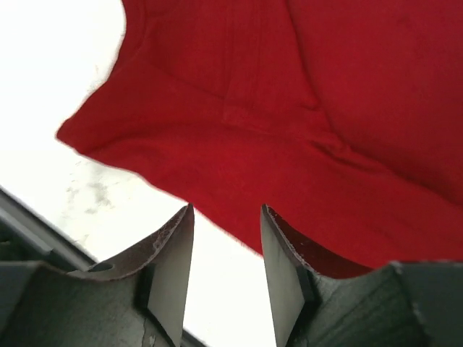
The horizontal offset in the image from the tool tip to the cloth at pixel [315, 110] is 8cm to the right.
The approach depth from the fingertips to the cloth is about 12cm.
